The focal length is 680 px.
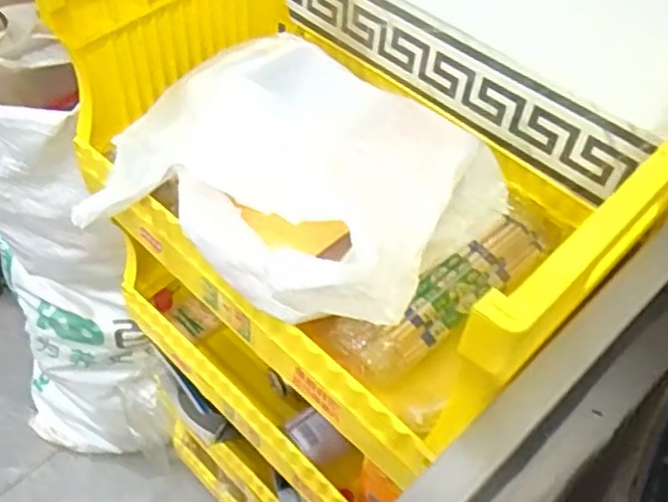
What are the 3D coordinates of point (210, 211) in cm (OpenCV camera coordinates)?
(-10.1, -3.2, 54.9)

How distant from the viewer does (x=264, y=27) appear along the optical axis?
743 millimetres

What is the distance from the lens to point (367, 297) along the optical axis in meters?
0.434

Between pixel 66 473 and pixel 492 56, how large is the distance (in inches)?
45.35

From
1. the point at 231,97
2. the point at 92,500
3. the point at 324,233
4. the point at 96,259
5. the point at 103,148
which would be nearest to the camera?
the point at 324,233

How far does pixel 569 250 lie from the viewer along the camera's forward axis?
0.375 m

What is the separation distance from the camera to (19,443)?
52.52 inches

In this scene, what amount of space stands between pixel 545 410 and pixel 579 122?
0.322 m

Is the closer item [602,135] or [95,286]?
[602,135]

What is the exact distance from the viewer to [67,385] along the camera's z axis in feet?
3.887

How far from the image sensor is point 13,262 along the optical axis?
100.9 cm

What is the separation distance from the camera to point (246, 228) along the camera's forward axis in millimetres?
537

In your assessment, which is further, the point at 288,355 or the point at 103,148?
the point at 103,148

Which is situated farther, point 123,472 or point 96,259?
point 123,472

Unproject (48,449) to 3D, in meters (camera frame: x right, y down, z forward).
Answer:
(-0.571, 0.397, 1.332)

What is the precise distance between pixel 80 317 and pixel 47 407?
355 millimetres

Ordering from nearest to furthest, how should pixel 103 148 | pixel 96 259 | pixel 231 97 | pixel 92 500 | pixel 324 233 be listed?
pixel 324 233
pixel 231 97
pixel 103 148
pixel 96 259
pixel 92 500

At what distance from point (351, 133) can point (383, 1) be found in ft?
0.708

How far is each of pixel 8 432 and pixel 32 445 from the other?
0.059 m

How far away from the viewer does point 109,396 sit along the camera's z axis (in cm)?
114.4

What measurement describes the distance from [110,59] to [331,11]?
0.265 meters

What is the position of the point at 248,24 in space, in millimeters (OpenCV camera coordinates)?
(-92, -242, 724)

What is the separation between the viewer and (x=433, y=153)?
54.7cm
